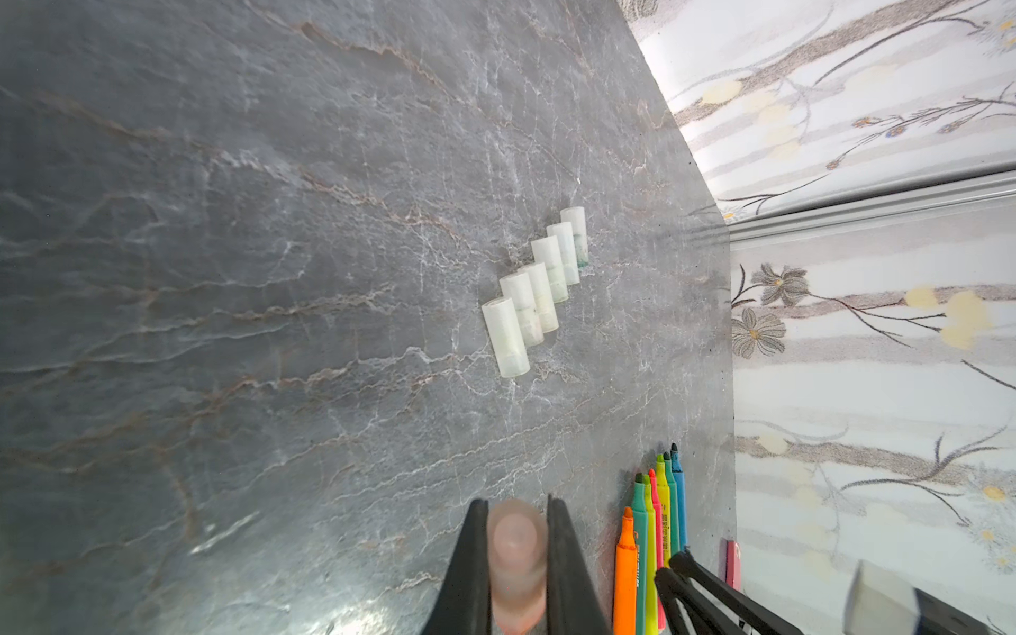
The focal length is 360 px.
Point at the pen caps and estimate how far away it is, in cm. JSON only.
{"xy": [537, 286], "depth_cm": 19.1}
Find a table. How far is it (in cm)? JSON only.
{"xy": [220, 220], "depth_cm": 9.8}
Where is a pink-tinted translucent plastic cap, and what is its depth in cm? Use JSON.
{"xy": [516, 554], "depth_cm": 7.2}
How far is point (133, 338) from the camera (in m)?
0.09
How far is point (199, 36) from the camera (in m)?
0.10
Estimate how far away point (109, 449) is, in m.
0.08
